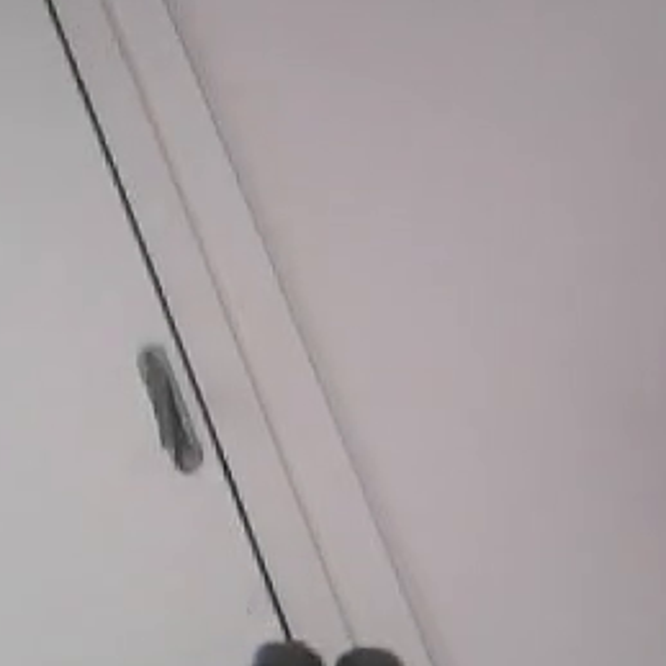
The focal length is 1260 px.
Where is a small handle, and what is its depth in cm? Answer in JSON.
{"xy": [171, 412], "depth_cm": 138.6}
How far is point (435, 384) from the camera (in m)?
1.331
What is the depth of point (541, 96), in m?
1.374
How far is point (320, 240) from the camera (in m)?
1.389
